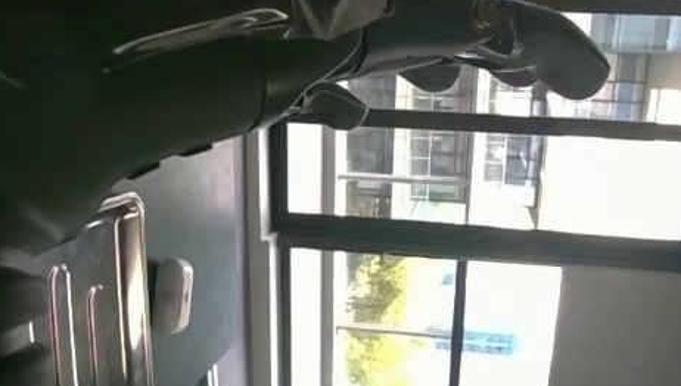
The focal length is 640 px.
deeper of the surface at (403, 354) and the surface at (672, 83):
the surface at (403, 354)
